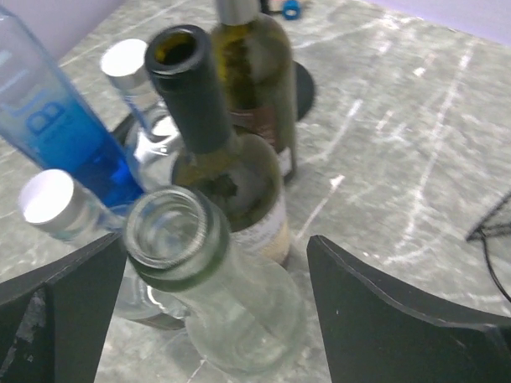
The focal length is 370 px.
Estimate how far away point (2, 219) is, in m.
0.49
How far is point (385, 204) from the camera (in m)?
0.41
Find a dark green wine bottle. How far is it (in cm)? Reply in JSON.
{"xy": [249, 38], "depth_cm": 26.1}
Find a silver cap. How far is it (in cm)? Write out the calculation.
Position in the image: (123, 56)
Opposite edges: (123, 40), (124, 91)
Span in pixels = sqrt((124 - 123)^2 + (91 - 40)^2) = 51 px
Physical span: about 3.4 cm
Distance from the camera = focal length * physical span / span in pixels = 370 * 3.4 / 51 = 24.7 cm
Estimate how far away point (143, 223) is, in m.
0.11
